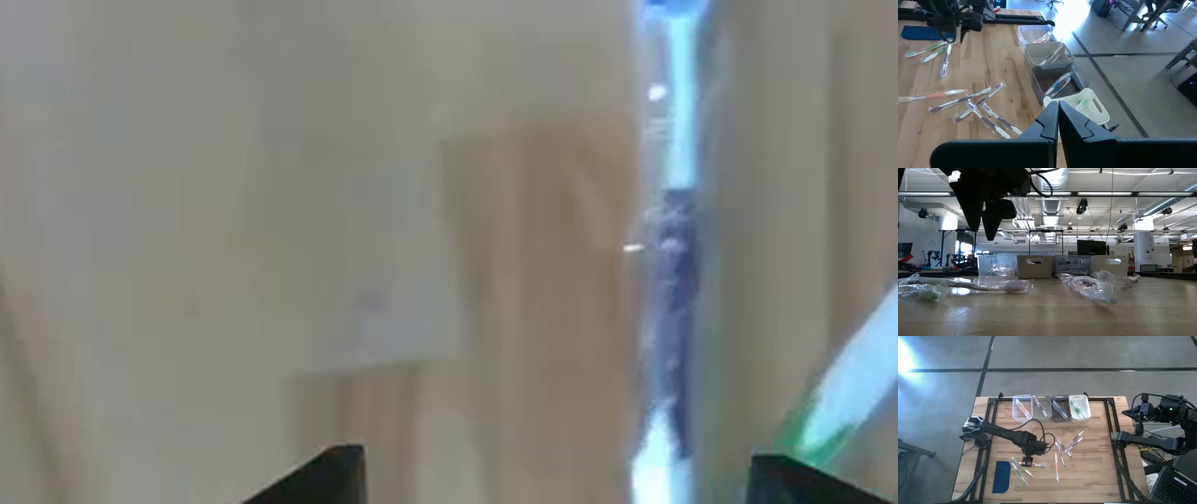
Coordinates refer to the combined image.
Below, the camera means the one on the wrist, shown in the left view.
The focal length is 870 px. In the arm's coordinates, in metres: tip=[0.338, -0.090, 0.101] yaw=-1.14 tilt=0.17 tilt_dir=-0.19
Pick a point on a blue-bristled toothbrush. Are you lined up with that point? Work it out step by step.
Blue-bristled toothbrush: pixel (665, 249)
Spot straight below the gripper: (489, 335)
Gap right in the picture ≈ 0.040 m
Gap up in the picture ≈ 0.019 m
Picture right, in the arm's axes = (cos(yaw), sin(yaw)) = (cos(-1.14), sin(-1.14)) = (0.418, -0.909)
Picture up, in the arm's axes = (-sin(yaw), cos(yaw)) = (0.909, 0.418)
Move = gap right × picture right + gap up × picture up = 0.040 × (0.418, -0.909) + 0.019 × (0.909, 0.418) = (0.034, -0.028) m
Goal = tip + move = (0.338, -0.090) + (0.034, -0.028) = (0.372, -0.118) m
Distance to move = √(0.034² + (-0.028)²) = 0.044 m
Lined up (within 0.02 m)? 0.044 ≥ 0.02, so no
